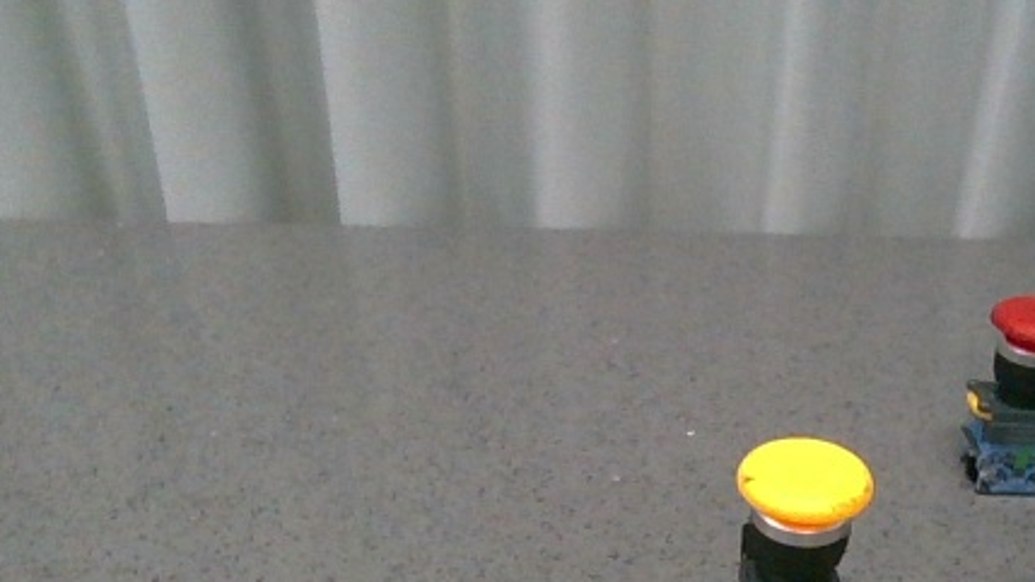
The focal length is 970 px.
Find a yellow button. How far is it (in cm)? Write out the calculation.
Location: (809, 484)
Edges: (739, 482), (872, 482)
Size in the image = 872 - 739 = 133 px
Physical size ~ 3.8 cm
Depth = focal length * physical size / size in the image = 970 * 3.8 / 133 = 27.7 cm
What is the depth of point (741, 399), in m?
0.468
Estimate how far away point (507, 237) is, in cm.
67.9
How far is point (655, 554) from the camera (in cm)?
36.1
